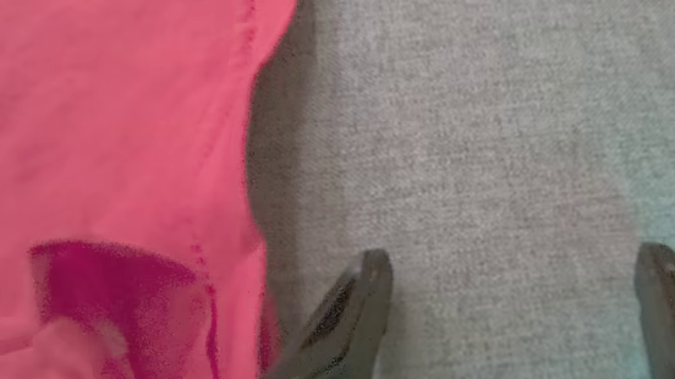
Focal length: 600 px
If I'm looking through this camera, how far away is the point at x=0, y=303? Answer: Somewhere near 4.8 inches.
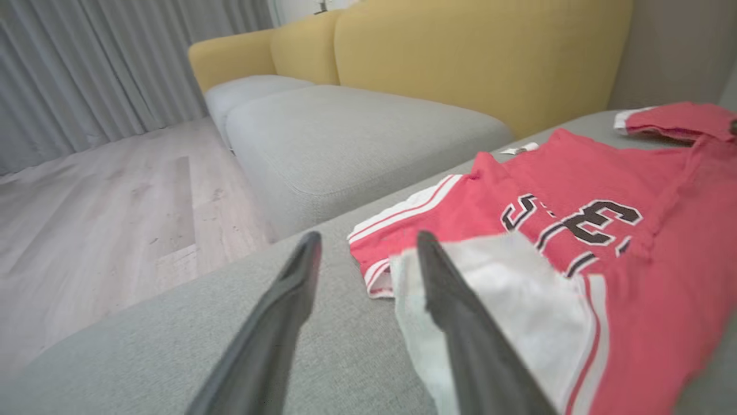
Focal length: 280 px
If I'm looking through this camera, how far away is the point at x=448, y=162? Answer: Somewhere near 22.3 inches.
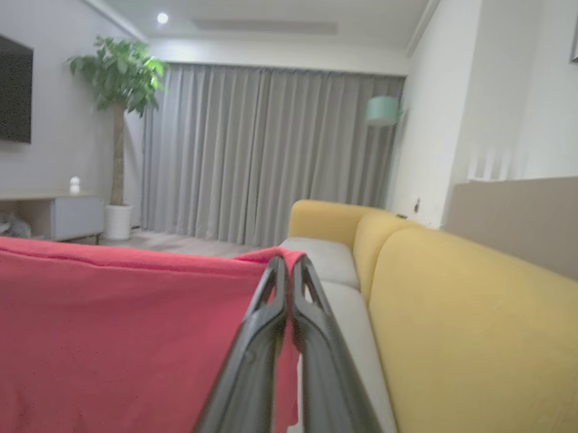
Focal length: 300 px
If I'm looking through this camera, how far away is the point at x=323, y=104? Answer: Somewhere near 131.7 inches.
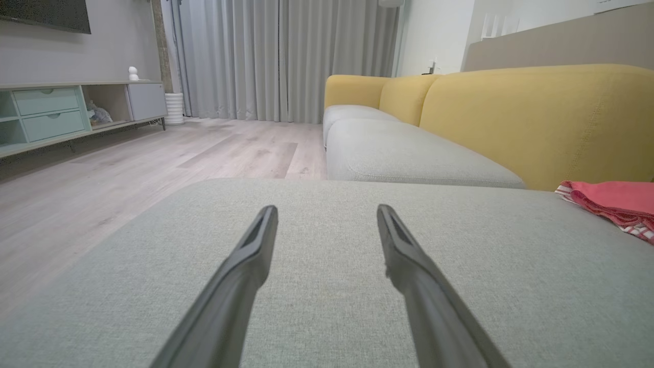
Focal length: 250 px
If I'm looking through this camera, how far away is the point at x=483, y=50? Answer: Somewhere near 58.5 inches.
